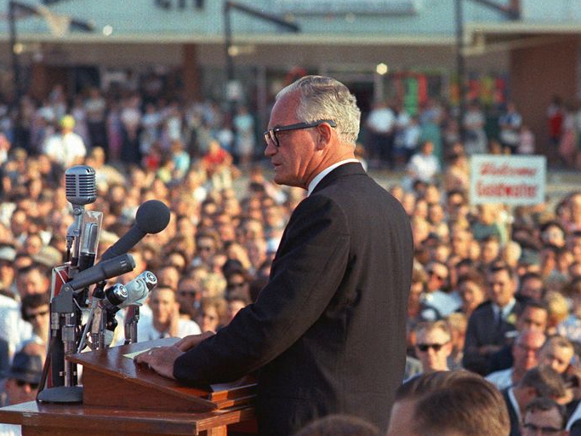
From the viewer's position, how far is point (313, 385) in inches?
263

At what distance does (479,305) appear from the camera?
19287mm

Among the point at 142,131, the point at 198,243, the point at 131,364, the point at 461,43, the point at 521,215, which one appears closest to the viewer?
the point at 131,364

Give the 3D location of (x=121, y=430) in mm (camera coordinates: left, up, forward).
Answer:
(436, -546, 6300)

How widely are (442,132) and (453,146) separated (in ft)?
19.2

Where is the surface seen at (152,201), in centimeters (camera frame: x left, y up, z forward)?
(40, 5, 708)

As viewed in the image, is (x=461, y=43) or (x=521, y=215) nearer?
(x=521, y=215)

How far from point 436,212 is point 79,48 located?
109 feet

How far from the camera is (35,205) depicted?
30013 millimetres

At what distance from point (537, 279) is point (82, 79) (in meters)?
43.6

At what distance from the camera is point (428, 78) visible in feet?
184

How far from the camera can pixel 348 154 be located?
7.10 meters

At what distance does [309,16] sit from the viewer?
5549 centimetres

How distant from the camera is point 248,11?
171 feet

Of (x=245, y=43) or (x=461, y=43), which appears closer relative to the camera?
(x=461, y=43)

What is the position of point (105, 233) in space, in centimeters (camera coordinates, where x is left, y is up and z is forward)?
(171, -15, 2266)

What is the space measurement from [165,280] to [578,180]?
95.1 feet

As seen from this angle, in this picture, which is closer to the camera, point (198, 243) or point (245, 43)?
point (198, 243)

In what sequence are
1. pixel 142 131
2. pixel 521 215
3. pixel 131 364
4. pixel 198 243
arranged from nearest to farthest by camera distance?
pixel 131 364
pixel 198 243
pixel 521 215
pixel 142 131

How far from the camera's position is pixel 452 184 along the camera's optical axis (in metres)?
34.6

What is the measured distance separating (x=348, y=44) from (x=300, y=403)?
50.5 metres

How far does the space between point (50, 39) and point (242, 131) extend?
882 cm

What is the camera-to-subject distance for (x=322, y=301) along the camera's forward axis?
260 inches
